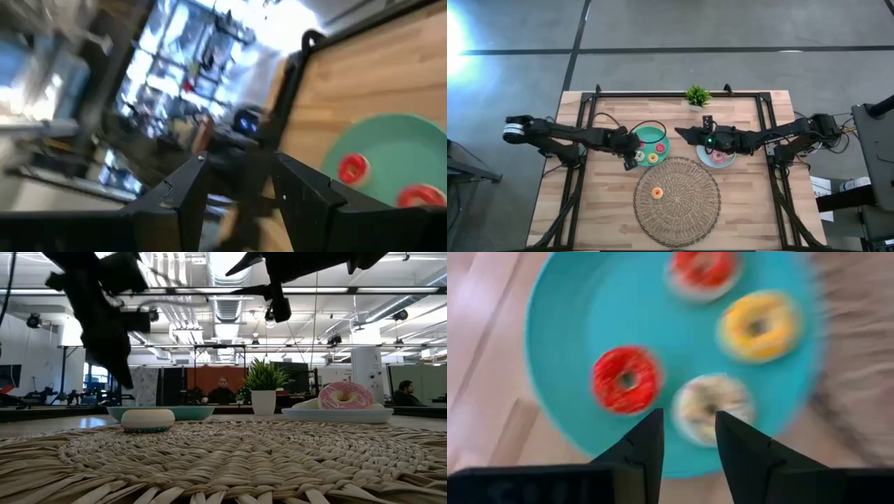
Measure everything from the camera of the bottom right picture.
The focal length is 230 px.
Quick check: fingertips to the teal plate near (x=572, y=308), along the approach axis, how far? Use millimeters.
78 mm
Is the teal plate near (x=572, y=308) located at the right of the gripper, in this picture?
No
